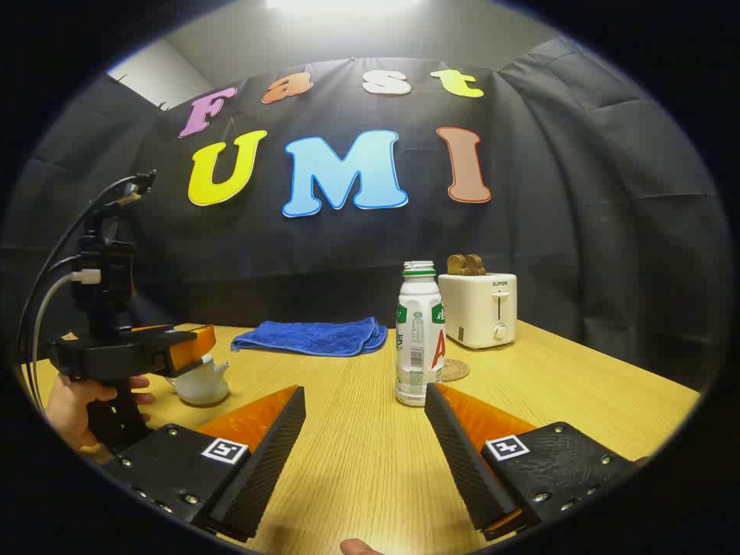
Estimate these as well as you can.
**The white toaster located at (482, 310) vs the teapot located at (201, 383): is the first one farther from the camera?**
Yes.

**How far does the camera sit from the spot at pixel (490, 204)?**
668 mm.

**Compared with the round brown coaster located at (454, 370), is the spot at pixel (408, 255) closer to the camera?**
No.

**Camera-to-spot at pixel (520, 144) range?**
642 mm.

